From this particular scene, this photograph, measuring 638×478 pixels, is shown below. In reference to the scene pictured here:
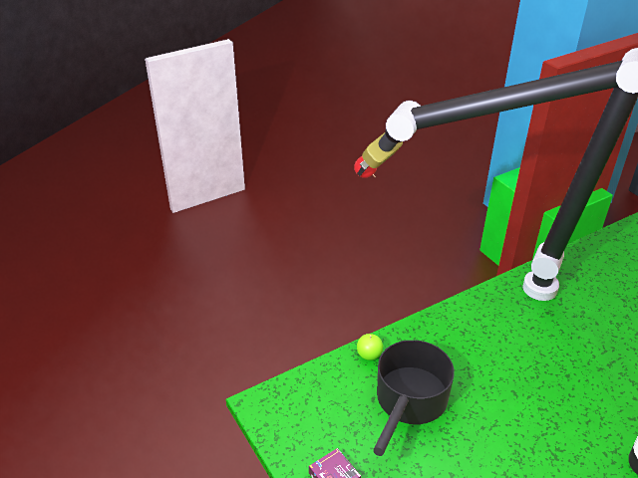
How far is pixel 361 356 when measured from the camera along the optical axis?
5.481 ft

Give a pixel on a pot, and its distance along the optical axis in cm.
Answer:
(414,379), 163.5 cm

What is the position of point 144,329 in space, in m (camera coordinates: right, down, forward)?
(-0.723, 0.373, 2.856)

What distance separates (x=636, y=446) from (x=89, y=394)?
75.57 inches

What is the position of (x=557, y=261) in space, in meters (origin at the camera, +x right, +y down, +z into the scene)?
(0.613, 0.058, 1.775)

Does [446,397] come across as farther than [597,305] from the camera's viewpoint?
No

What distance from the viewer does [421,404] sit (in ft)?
4.90

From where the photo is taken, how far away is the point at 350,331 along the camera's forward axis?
2.85 m

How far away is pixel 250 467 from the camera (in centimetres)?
235.5

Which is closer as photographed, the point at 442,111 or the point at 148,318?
the point at 442,111

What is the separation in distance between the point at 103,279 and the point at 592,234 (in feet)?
6.78

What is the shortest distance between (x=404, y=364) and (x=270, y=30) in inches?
162.56

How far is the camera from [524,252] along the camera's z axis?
287.6 cm

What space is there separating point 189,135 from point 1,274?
105.8 cm

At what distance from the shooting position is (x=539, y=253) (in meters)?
1.79

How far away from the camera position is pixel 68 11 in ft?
12.76

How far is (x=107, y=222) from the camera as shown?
3.42 m

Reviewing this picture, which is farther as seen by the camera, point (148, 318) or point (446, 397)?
point (148, 318)
